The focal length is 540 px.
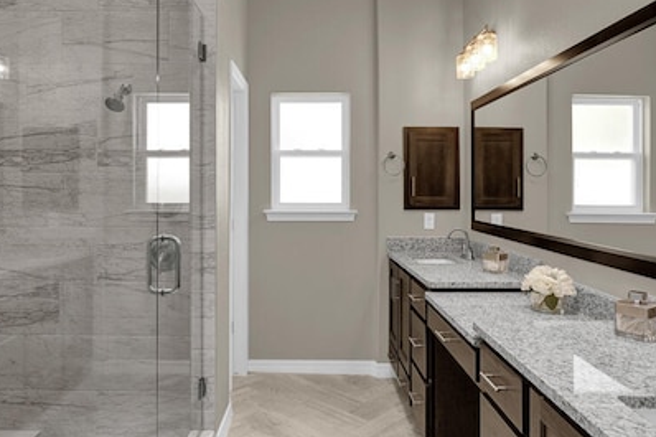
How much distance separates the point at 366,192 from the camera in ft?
13.0

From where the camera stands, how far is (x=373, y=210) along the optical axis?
157 inches

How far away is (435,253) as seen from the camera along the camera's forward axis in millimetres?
3850

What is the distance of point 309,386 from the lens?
3.81 metres

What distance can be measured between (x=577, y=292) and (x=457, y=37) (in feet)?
7.44

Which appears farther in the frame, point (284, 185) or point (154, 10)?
point (284, 185)

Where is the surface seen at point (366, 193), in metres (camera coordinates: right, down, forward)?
(0.28, -0.19, 3.97)

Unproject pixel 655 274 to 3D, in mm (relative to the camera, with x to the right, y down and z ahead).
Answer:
(1055, 176, 1771)

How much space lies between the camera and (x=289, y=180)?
4037mm

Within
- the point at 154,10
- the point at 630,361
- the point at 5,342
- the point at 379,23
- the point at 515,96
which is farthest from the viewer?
the point at 379,23

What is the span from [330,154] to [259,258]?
0.93m

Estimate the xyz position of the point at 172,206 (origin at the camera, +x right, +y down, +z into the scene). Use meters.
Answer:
(-0.67, -0.05, 2.30)

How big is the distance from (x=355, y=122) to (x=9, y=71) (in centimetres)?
300

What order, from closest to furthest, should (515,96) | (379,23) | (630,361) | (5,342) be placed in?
(5,342) < (630,361) < (515,96) < (379,23)

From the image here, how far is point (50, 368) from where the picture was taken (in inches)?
54.0

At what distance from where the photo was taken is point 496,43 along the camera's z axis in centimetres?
318

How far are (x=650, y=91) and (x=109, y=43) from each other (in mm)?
1771

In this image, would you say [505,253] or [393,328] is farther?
[393,328]

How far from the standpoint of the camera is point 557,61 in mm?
2400

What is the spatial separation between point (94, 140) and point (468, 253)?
107 inches

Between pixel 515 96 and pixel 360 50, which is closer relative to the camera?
pixel 515 96

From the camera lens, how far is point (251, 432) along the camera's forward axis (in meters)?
3.12

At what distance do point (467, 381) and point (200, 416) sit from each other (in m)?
1.33
